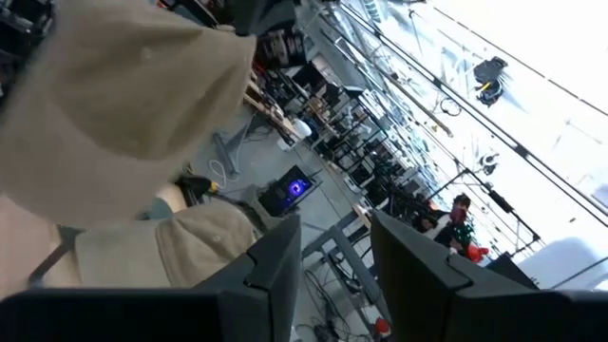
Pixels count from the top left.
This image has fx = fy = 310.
Do you need to move left to be aligned with the hat seen at (161,253)?
Yes.

Measured only along the gripper's pointing direction, how far away from the fingertips is the hat seen at (161,253)?
17.7 centimeters.

